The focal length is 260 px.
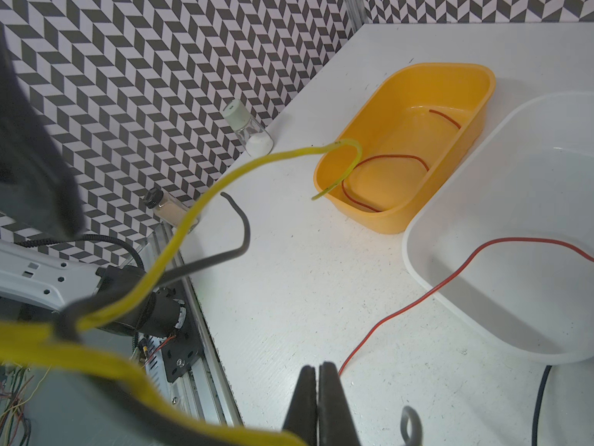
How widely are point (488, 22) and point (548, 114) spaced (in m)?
0.311

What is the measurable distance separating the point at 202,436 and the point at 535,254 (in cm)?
34.5

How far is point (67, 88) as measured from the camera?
0.510 meters

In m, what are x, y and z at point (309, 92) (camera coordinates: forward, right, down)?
(0.710, 0.037, -0.330)

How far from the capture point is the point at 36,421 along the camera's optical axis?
539 millimetres

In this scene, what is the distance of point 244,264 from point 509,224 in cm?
39.9

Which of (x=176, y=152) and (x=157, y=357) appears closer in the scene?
(x=157, y=357)

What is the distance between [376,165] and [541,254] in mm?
250

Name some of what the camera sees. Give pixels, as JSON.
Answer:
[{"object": "thin red cable", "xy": [389, 156]}, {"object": "orange plastic tub", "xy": [481, 97]}]

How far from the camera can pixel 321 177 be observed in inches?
16.56

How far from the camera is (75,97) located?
0.521 metres

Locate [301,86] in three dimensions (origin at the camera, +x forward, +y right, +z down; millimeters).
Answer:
(747, 17, -361)

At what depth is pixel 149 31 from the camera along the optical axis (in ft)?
1.761

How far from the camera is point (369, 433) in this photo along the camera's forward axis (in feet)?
0.835

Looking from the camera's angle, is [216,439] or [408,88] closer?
[216,439]

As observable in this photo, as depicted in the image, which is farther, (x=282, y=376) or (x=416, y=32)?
(x=416, y=32)

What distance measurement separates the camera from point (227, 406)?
1.141 feet

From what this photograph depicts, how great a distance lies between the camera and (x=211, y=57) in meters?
0.611
